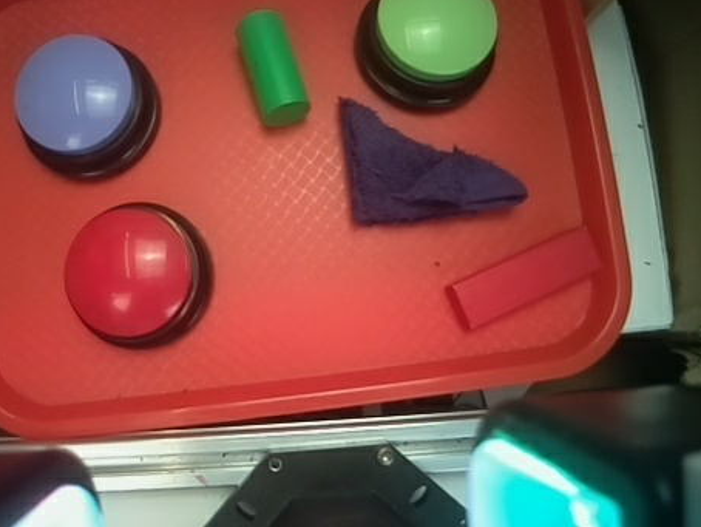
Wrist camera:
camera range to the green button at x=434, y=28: 31.5 cm
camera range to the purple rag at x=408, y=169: 31.9 cm
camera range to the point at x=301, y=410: 29.7 cm
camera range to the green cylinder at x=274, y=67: 30.7 cm
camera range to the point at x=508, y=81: 34.8 cm
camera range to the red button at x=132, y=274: 26.7 cm
